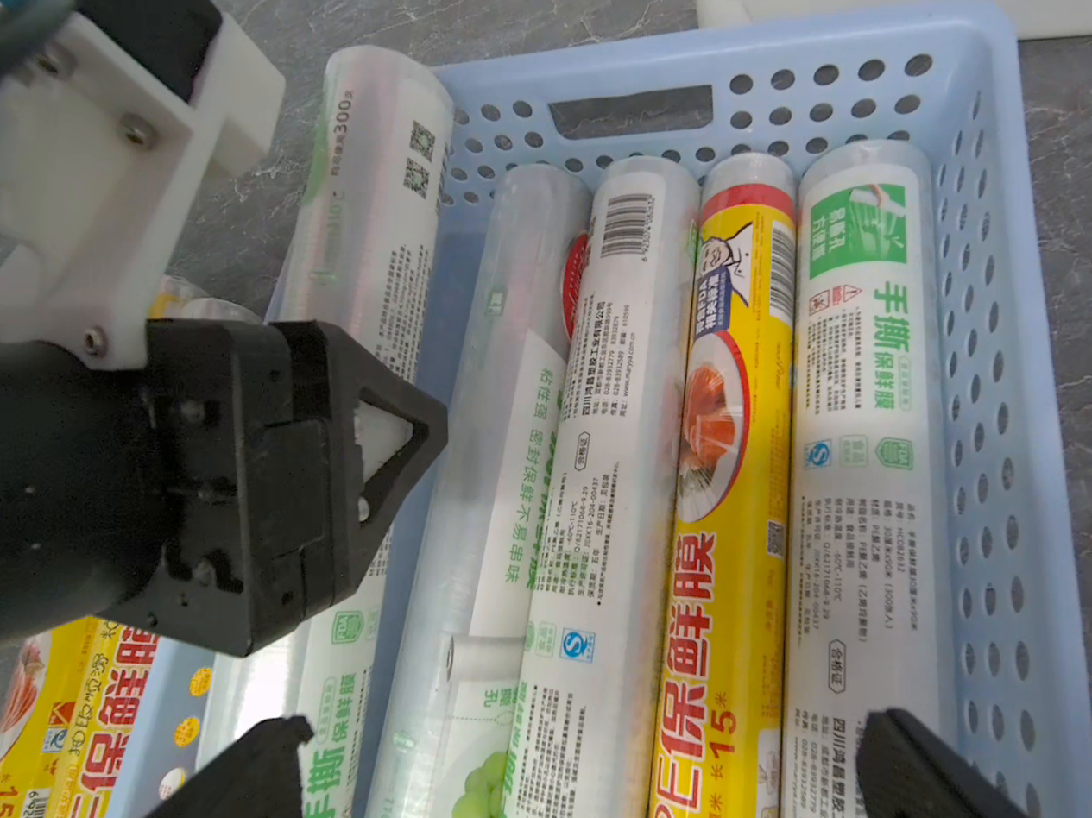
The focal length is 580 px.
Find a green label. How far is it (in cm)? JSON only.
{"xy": [856, 229], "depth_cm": 21.1}
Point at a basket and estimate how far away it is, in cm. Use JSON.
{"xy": [913, 72], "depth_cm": 20.7}
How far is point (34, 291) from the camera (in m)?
0.129
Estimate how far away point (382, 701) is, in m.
0.221
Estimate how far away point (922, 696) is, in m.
0.164
